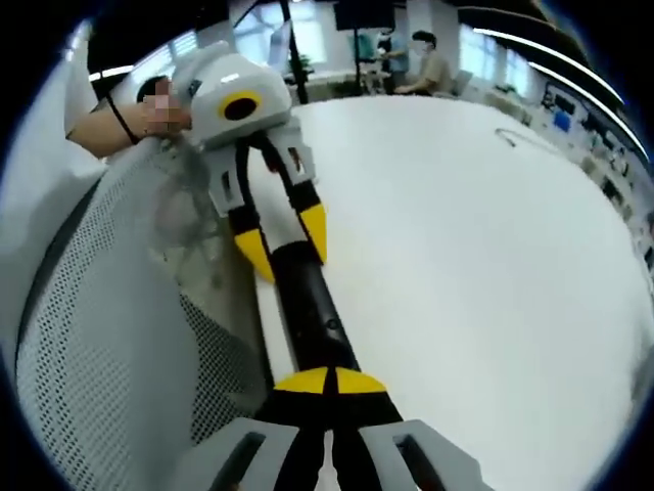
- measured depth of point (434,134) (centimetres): 35.3
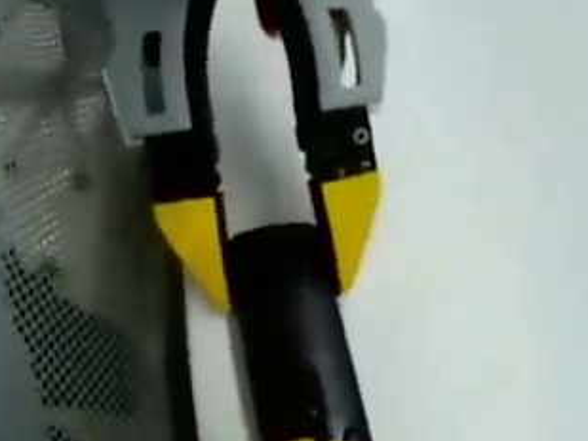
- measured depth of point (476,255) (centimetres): 16.8
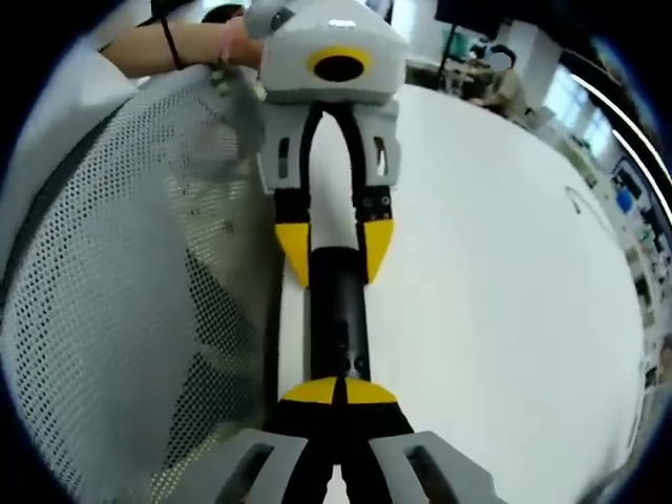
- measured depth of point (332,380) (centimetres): 10.1
